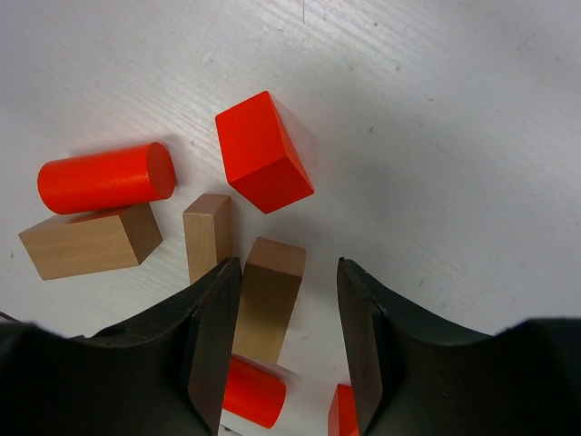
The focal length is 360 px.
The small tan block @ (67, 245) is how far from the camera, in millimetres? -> 151 mm
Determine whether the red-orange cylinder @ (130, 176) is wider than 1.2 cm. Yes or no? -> yes
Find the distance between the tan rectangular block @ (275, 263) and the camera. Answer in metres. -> 0.15 m
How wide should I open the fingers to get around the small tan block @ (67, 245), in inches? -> 1 in
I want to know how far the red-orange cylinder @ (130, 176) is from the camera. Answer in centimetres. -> 14 cm
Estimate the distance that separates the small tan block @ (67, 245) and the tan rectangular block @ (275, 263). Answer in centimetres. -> 9 cm
